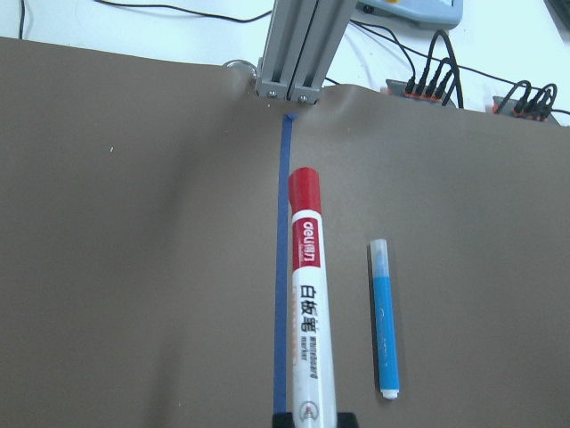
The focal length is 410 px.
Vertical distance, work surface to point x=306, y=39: 8.6 centimetres.
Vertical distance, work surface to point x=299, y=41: 8.4 centimetres.
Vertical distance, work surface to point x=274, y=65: 4.9 centimetres.
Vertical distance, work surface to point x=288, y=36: 8.6 centimetres.
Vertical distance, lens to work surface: 35.1 centimetres.
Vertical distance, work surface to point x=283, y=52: 6.8 centimetres.
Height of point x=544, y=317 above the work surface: 0.0 centimetres.
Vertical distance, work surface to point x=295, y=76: 3.9 centimetres.
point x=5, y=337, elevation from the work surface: 0.0 centimetres.
